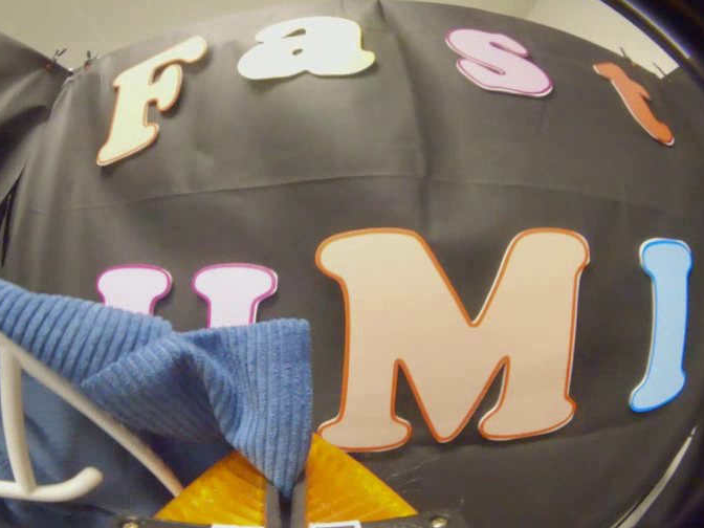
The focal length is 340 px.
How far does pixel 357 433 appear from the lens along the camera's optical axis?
1.169 feet

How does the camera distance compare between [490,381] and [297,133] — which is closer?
[490,381]

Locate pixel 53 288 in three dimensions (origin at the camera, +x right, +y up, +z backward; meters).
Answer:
(-0.538, -0.038, -0.432)

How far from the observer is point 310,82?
48.8 centimetres

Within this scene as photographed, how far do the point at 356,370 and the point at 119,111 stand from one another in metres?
0.750

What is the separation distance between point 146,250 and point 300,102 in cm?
36.7

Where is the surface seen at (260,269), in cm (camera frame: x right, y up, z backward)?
(-11.8, -0.8, -42.1)

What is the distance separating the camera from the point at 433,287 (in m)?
0.381

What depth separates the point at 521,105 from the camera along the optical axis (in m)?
0.456

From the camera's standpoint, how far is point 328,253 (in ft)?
1.302

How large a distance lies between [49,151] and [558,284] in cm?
105.8

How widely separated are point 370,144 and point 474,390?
0.385 metres

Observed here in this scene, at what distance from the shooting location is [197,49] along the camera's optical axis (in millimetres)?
542

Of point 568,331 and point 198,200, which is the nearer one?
point 568,331

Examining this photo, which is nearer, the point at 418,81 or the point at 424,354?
the point at 424,354

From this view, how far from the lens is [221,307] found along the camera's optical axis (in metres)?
0.414

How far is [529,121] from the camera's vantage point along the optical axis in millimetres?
446

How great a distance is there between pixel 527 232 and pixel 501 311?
11.9 cm

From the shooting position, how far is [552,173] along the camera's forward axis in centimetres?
41.1

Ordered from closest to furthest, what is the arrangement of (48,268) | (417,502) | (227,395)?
(227,395) → (417,502) → (48,268)

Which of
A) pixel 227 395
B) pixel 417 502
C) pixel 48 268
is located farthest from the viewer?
pixel 48 268

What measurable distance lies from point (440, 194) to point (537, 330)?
0.226 metres

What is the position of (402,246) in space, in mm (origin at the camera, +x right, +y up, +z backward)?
(60, 23, -392)
